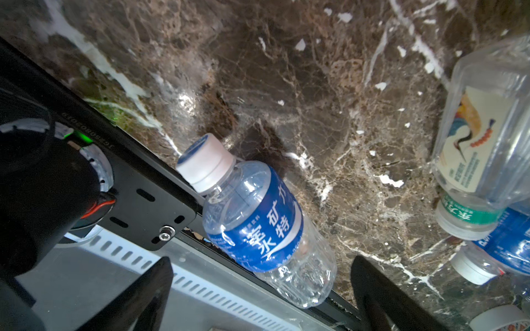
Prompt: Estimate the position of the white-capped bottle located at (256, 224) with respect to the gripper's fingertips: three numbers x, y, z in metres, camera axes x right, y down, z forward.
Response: -0.001, -0.015, 0.015

